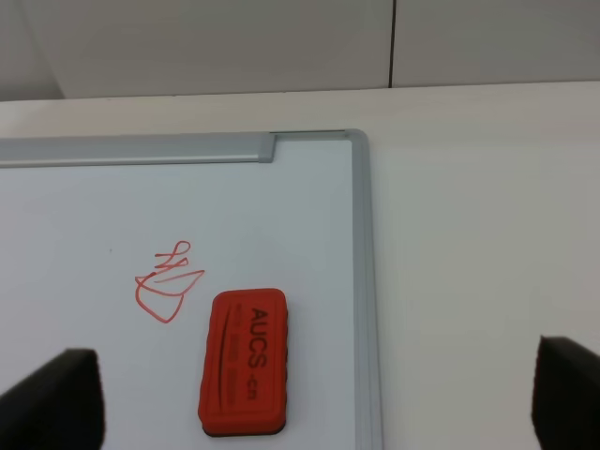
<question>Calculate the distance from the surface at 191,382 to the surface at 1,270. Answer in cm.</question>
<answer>21.5 centimetres</answer>
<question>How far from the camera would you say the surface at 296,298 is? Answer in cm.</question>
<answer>45.3 centimetres</answer>
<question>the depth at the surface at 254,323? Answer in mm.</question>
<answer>417 millimetres</answer>
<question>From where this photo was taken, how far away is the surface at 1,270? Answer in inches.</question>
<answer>19.6 inches</answer>
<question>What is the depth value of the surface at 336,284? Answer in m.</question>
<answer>0.460 metres</answer>
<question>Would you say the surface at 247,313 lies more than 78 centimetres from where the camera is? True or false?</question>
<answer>false</answer>
